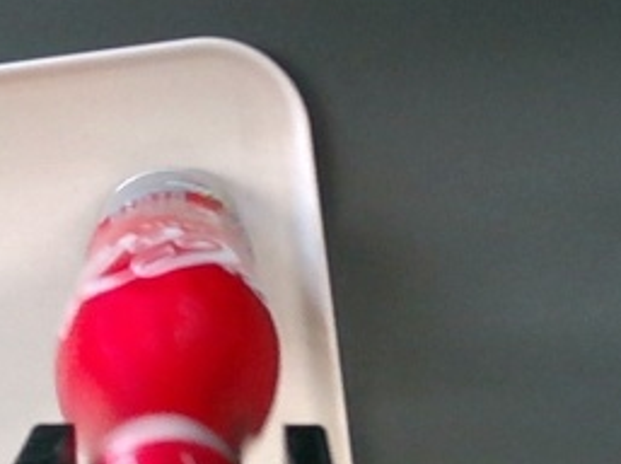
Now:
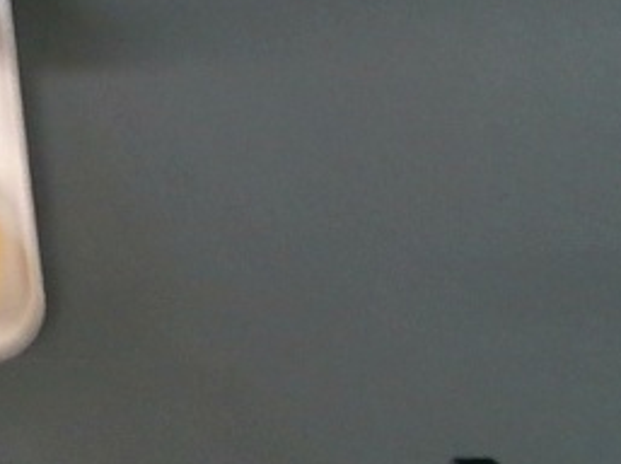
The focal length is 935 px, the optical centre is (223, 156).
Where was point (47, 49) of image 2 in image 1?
[384, 325]
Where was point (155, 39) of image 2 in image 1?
[543, 301]
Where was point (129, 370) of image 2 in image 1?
out of view
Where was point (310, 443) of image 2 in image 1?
out of view
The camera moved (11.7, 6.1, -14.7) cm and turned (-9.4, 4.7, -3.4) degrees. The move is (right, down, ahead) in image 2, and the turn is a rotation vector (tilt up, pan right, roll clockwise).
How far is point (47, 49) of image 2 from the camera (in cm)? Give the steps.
Match in image 1: (384, 325)
Lens distortion: small
Corrected for the turn = (384, 325) rotated by (9.4, -4.7, 3.4) degrees = (298, 176)
Disparity in x = 298 - 47 = 251 px
Pixels from centre = 298 - 223 = 75 px
Depth = (focal length * move right - pixels from centre * move ahead) / disparity = (935 * 11.7 - 75 * (-14.7)) / 251 = (10939.5 - (-1102.5)) / 251 = 12042 / 251 = 48.0 cm
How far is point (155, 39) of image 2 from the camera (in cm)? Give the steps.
Match in image 1: (543, 301)
Lens distortion: small
Corrected for the turn = (543, 301) rotated by (9.4, -4.7, 3.4) degrees = (452, 161)
Disparity in x = 452 - 155 = 297 px
Pixels from centre = 452 - 223 = 229 px
Depth = (focal length * move right - pixels from centre * move ahead) / disparity = (935 * 11.7 - 229 * (-14.7)) / 297 = (10939.5 - (-3366.3)) / 297 = 14305.8 / 297 = 48.2 cm
